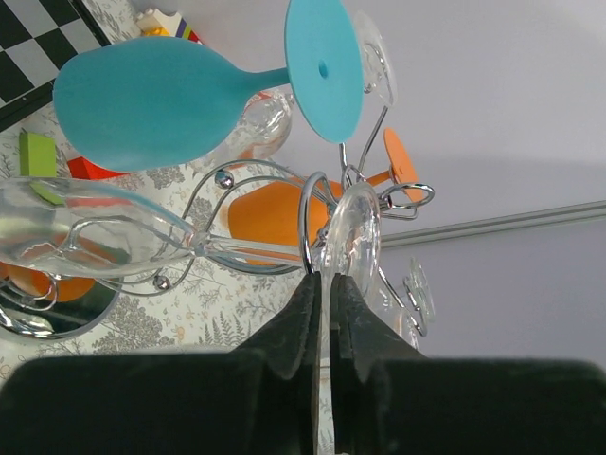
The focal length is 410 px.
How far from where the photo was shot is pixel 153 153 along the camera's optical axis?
25.4 centimetres

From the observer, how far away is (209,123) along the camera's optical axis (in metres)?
0.238

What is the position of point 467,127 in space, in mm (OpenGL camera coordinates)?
(301, 183, -722)

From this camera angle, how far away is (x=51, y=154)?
419 mm

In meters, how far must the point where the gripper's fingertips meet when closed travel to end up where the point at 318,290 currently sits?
0.028

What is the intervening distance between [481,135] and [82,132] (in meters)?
0.678

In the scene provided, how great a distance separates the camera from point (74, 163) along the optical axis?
1.443 ft

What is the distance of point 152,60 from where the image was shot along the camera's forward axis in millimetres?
230

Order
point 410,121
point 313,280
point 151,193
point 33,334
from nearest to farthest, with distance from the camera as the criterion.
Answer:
point 313,280, point 33,334, point 151,193, point 410,121

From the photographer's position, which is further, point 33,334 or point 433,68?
point 433,68

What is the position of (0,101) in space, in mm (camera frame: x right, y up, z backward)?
(-260, 108, -373)

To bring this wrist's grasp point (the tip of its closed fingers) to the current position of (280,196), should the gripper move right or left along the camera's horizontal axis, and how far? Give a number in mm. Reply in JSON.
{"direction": "left", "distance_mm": 32}

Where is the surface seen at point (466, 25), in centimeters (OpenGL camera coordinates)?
(22.9, 28.3, -55.2)

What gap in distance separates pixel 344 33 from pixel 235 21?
1.459 feet

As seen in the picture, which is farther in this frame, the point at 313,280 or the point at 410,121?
the point at 410,121

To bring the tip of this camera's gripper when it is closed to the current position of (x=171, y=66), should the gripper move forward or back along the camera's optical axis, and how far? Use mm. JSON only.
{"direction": "forward", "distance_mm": 80}

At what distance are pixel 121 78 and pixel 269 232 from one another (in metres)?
0.207

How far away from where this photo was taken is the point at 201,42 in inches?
24.86

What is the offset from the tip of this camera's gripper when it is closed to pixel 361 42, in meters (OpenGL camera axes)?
(0.029, 0.145, -0.123)

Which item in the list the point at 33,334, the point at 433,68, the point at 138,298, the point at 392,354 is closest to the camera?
the point at 392,354

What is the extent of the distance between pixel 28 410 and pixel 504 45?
68.7cm

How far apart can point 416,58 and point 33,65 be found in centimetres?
48.3

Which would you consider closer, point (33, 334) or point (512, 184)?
point (33, 334)

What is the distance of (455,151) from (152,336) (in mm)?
621

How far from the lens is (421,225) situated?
1031 millimetres

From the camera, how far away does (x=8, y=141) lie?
397 millimetres

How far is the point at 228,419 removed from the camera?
0.103ft
